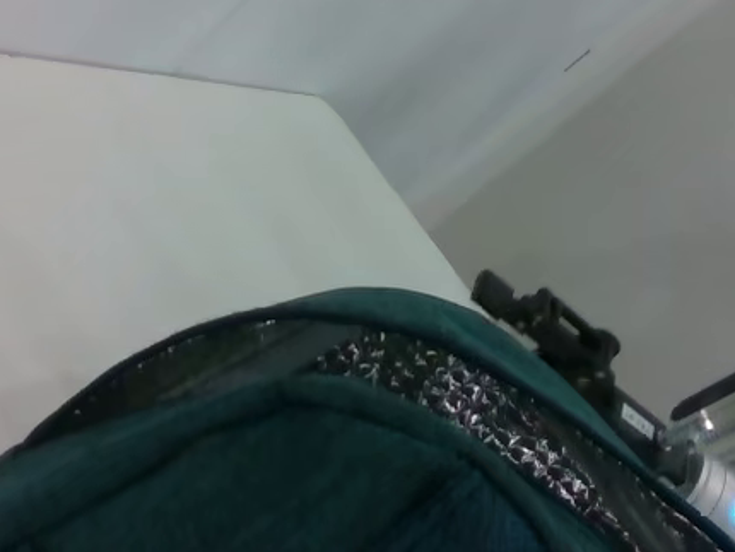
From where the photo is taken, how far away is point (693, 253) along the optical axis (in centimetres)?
165.8

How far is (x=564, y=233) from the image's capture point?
5.621ft

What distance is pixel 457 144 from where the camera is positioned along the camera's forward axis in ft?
4.336

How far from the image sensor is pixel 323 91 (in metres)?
0.848

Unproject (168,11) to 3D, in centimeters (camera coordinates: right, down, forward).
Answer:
(-11.1, -14.9, 58.4)

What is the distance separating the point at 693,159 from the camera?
1626mm

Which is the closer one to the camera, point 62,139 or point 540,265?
point 62,139

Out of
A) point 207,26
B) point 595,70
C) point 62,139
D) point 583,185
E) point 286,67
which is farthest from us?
point 583,185

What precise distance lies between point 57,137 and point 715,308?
4.431ft

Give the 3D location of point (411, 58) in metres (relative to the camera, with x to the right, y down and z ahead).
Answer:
(0.038, -0.190, 0.909)

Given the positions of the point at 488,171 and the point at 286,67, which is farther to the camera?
the point at 488,171

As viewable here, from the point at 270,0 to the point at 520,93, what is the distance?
0.690m

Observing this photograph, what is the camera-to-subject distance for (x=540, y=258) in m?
1.735

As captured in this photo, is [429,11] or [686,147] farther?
[686,147]

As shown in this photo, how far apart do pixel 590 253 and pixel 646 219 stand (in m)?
0.105

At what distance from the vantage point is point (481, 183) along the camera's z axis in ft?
5.542

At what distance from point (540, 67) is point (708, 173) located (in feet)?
1.682

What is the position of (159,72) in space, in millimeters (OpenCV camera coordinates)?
(-128, -126, 643)

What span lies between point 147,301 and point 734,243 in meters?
1.321

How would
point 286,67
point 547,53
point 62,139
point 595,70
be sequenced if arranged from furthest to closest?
1. point 595,70
2. point 547,53
3. point 286,67
4. point 62,139

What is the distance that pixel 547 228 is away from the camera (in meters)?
1.720

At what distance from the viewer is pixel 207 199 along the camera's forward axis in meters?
0.607

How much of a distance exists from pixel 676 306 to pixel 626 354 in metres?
0.114
